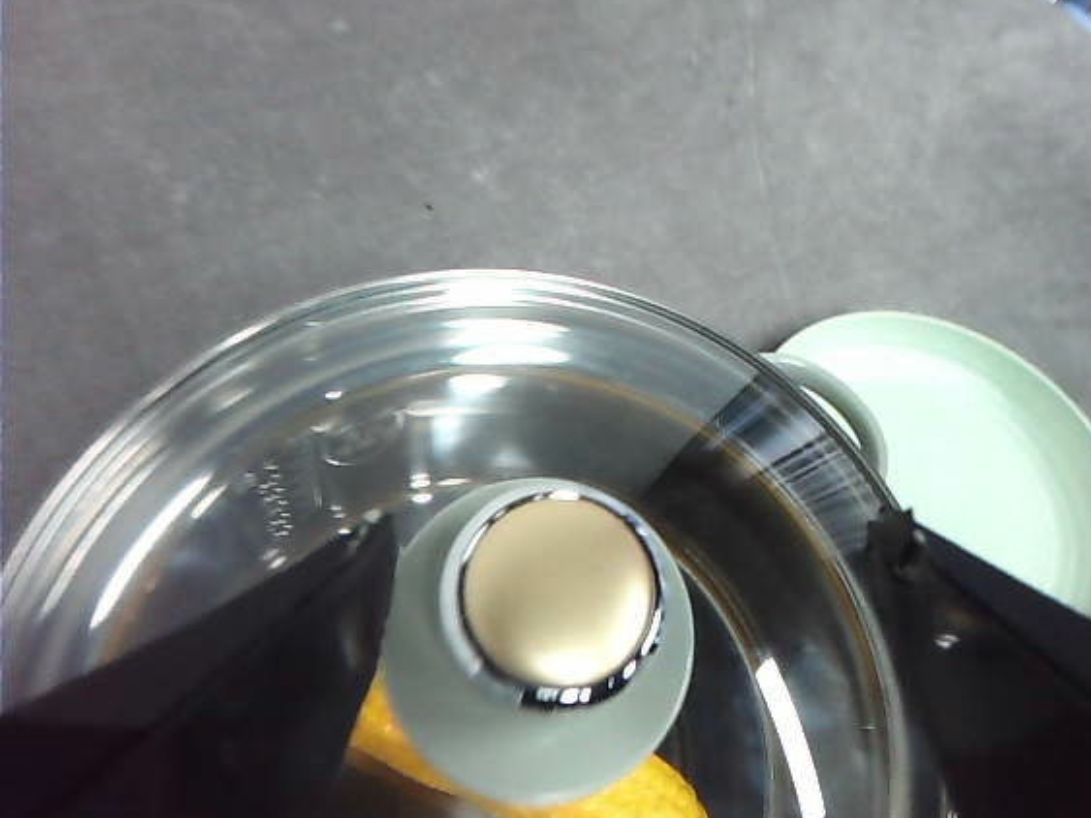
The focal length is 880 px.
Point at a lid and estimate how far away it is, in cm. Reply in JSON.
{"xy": [402, 398], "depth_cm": 28.0}
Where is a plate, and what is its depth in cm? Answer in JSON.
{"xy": [997, 462], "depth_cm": 47.0}
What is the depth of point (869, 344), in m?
0.486
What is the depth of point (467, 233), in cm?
48.8
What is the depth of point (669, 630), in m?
0.202
